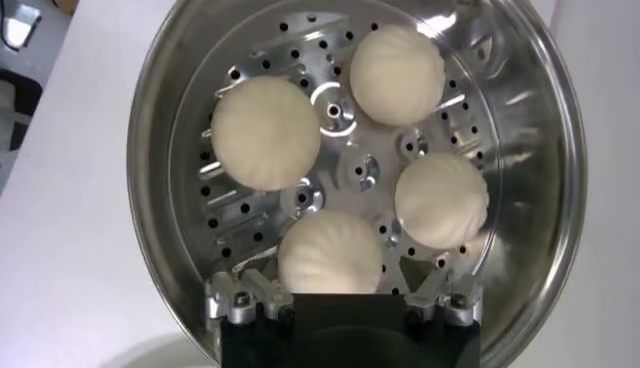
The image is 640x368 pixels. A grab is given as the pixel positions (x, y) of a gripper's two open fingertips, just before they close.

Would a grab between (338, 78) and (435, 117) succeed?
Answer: Yes

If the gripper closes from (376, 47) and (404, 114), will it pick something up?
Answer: No

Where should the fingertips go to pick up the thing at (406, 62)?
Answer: [[357, 33], [424, 126]]

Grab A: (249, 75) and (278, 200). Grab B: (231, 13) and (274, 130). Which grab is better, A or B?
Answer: A

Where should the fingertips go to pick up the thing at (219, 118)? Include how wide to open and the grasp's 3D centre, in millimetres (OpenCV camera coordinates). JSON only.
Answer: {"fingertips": [[239, 78], [293, 195]], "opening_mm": 89, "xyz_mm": [-39, -33, 227]}

